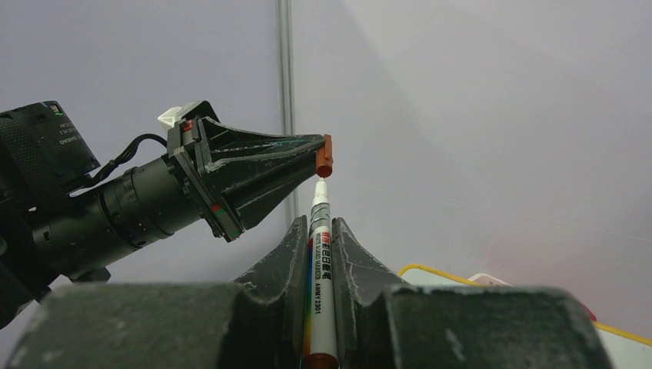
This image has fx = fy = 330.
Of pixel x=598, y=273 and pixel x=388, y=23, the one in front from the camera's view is pixel x=598, y=273.
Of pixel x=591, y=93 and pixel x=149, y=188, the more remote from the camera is pixel x=591, y=93.
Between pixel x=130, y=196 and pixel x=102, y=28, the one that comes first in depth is pixel x=130, y=196.
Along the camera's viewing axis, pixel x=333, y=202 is 94.9 centimeters out.
